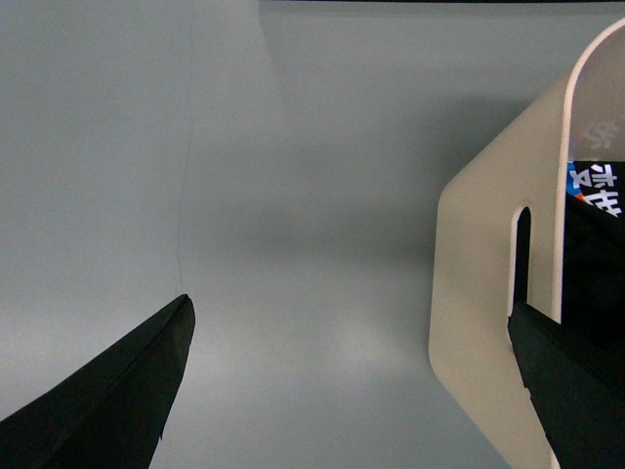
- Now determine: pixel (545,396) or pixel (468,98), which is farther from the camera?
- Pixel (468,98).
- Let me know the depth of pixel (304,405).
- ~38.2 cm.
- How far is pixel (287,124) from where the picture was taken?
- ~42.3 cm.
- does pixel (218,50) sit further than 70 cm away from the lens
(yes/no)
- No.
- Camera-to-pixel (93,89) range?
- ~42.9 cm.
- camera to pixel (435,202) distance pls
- ~41.0 cm.
